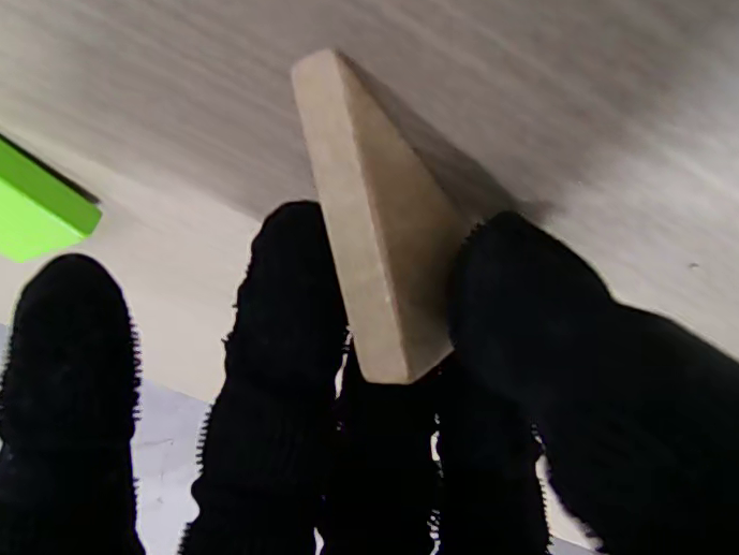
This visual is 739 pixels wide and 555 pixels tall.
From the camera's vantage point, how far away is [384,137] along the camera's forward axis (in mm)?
85

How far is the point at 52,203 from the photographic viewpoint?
13.1cm

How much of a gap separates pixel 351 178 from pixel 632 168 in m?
0.038

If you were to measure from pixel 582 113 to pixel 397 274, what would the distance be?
0.032m

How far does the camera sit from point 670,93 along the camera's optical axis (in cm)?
7.0

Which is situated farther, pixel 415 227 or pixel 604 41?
pixel 415 227

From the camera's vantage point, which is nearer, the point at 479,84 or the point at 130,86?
the point at 479,84

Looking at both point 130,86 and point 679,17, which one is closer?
point 679,17

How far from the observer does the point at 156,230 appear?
147 mm

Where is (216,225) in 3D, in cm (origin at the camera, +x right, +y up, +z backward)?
(-3.5, 1.2, -13.5)

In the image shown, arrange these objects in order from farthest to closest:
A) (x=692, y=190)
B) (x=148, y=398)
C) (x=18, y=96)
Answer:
(x=148, y=398)
(x=18, y=96)
(x=692, y=190)

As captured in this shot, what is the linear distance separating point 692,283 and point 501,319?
0.051 metres

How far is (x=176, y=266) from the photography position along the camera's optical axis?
0.165 m

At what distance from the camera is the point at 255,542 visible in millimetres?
87

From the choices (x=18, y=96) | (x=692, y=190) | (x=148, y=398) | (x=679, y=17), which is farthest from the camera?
(x=148, y=398)

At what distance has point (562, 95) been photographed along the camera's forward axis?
0.075 metres

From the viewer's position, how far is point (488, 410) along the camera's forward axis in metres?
0.113

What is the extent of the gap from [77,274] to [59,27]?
3.8cm

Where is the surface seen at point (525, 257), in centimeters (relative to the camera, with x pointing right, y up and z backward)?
(1.9, 0.2, -7.4)

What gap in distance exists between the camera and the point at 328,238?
0.309 feet

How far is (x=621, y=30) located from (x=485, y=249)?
0.029 m

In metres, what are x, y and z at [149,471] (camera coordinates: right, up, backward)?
(-0.148, -0.131, -0.382)

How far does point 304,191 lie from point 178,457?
1.100ft
